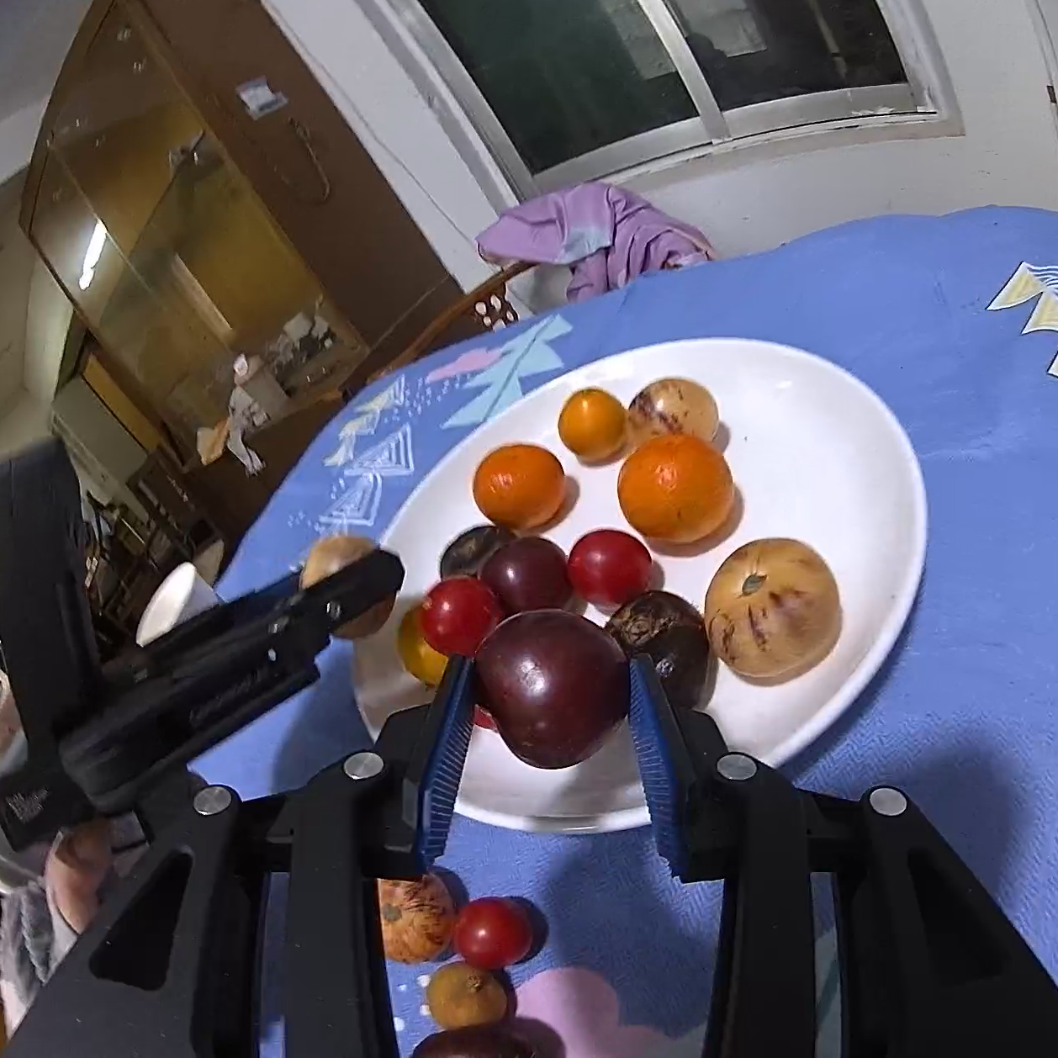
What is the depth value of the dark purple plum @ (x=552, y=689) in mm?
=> 111
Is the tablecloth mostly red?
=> No, it's mostly blue.
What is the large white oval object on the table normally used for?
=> It is a plate, normally used for holding or serving food.
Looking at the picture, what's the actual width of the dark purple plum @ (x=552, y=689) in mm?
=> 37
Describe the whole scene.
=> A black gripper with blue-lined jaws holds a dark purple round fruit above a white plate of assorted fruit on a patterned blue tablecloth. A second black gripper reaches in from the left, and a few more fruits lie on the cloth in front of the plate. Behind the table are a window, a tall brown cabinet with glass, and a pinkish-purple cloth.
